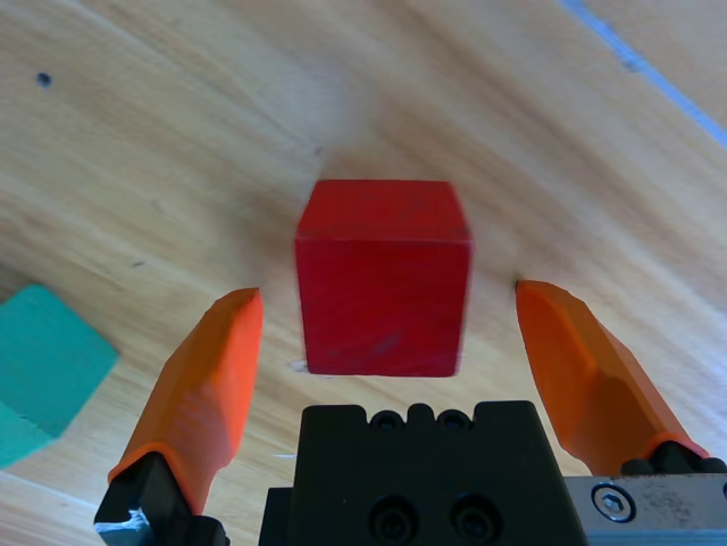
The teal-green cube at (x=57, y=358) stays put; if you carried the red cube at (x=382, y=245) there, would you move it right or left across the image?
[A] left
[B] right
A
To get the red cube at (x=382, y=245) onto the teal-green cube at (x=57, y=358), is the required image direction down or up?
[A] up
[B] down
B
Is the red cube at (x=382, y=245) less than 20 mm wide?
[A] No
[B] Yes
A
